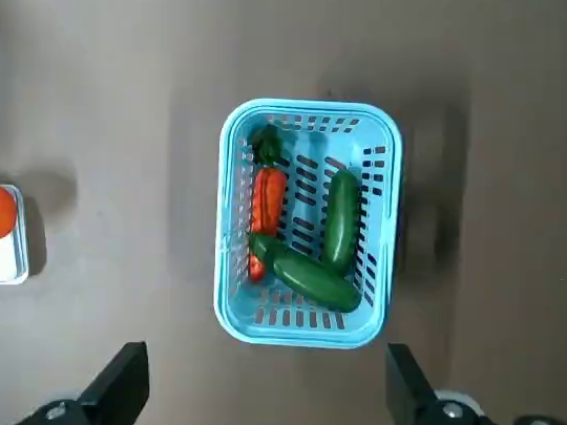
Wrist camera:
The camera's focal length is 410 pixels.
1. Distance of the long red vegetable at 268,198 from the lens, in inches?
I'd say 22.0 inches.
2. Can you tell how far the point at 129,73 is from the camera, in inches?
23.1 inches, roughly.
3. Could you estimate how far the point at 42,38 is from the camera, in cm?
Depth: 58.6 centimeters.
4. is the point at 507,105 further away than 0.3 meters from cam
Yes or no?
Yes.
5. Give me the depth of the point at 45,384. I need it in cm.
Roughly 64.7 centimeters from the viewpoint.
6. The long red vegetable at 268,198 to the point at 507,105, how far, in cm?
37.0 centimeters or so.
